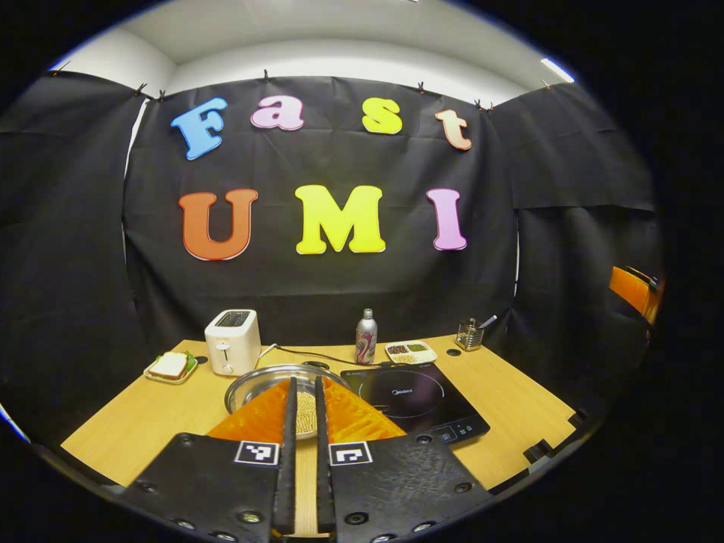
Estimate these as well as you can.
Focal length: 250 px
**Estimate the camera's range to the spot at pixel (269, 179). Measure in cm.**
The spot at pixel (269, 179) sits about 80.6 cm away.

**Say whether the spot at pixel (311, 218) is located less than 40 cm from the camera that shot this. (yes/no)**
No.

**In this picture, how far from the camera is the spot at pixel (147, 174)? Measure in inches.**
The camera is 24.9 in from the spot at pixel (147, 174).

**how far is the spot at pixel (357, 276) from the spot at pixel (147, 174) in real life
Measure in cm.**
Around 103.5 cm.

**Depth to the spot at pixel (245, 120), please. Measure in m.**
Maybe 0.744 m.

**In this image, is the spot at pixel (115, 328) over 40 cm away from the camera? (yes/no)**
Yes.

